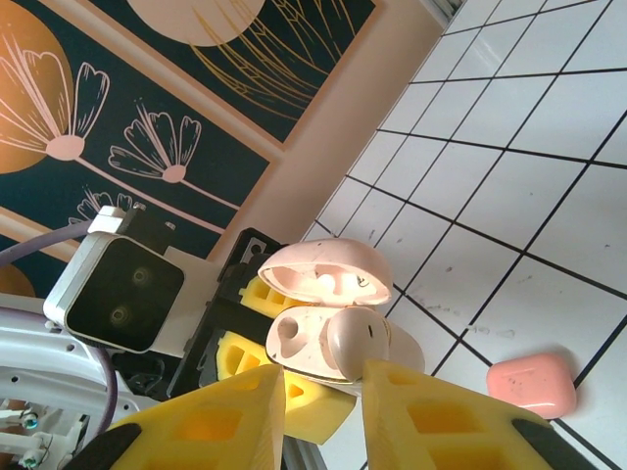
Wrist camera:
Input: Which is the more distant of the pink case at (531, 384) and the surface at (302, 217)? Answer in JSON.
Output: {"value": "surface at (302, 217)"}
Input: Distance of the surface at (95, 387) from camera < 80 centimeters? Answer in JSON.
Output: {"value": true}
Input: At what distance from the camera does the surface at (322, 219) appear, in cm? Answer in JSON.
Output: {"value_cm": 70.2}
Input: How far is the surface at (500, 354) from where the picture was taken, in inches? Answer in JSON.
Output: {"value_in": 12.9}
